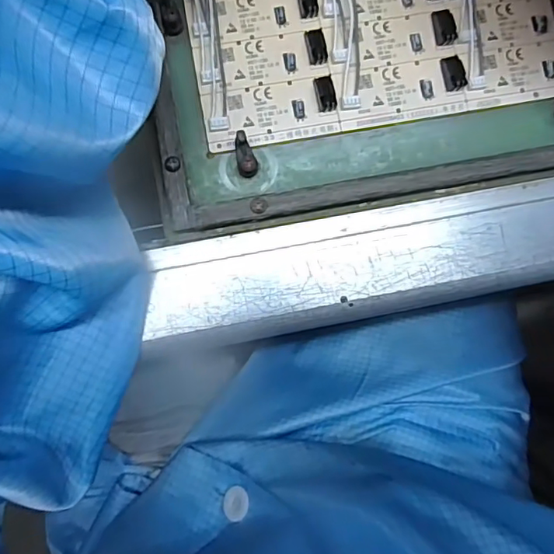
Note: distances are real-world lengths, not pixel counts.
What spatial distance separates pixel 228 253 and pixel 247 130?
0.061m

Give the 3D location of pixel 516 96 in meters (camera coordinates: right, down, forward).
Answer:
(0.121, -0.092, 0.257)

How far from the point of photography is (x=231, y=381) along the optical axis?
475 millimetres

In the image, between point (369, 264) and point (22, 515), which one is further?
point (22, 515)

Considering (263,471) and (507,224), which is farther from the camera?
(263,471)

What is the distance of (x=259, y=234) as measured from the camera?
0.242 metres

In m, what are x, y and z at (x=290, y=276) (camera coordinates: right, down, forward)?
(0.006, -0.002, 0.238)

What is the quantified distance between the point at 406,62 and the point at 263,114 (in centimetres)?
7.7

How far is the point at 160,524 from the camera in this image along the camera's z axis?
0.380 metres

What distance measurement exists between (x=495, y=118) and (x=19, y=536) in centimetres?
51.6

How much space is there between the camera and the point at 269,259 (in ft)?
0.784

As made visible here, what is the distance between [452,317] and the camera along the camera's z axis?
47.5cm

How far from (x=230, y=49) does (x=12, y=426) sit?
200 millimetres

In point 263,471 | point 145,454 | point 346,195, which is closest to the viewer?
point 346,195

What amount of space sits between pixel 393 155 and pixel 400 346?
9.86 inches

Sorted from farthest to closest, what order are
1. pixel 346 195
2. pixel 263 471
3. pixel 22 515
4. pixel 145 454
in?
pixel 22 515
pixel 145 454
pixel 263 471
pixel 346 195

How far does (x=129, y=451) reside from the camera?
419 millimetres

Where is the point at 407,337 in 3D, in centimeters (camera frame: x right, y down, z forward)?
(11.4, 5.0, 47.1)

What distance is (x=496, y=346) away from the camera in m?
0.475

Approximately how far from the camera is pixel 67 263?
18.0 centimetres

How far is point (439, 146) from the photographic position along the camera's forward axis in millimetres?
255

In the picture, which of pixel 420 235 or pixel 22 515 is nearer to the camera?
pixel 420 235

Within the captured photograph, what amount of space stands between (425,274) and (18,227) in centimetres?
17.4
